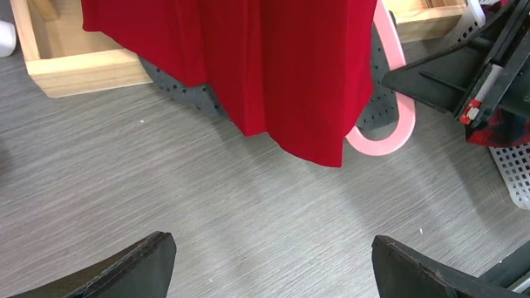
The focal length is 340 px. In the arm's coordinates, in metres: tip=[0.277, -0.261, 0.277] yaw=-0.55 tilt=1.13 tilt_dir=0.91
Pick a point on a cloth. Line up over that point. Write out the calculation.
Cloth: pixel (281, 55)
Spot straight below the gripper: (224, 268)
Gap right in the picture ≈ 0.021 m
Gap up in the picture ≈ 0.144 m
Picture right, in the arm's axes = (cos(yaw), sin(yaw)) = (cos(-0.55), sin(-0.55)) = (0.853, -0.523)
Picture up, in the arm's axes = (-sin(yaw), cos(yaw)) = (0.523, 0.853)
Move = gap right · picture right + gap up · picture up = 0.021 · (0.853, -0.523) + 0.144 · (0.523, 0.853) = (0.093, 0.112) m
Target = tip + move = (0.277, -0.261) + (0.093, 0.112) = (0.370, -0.149) m
Length of the move = √(0.093² + 0.112²) = 0.146 m
Already lined up (within 0.02 m)? 0.146 ≥ 0.02, so no
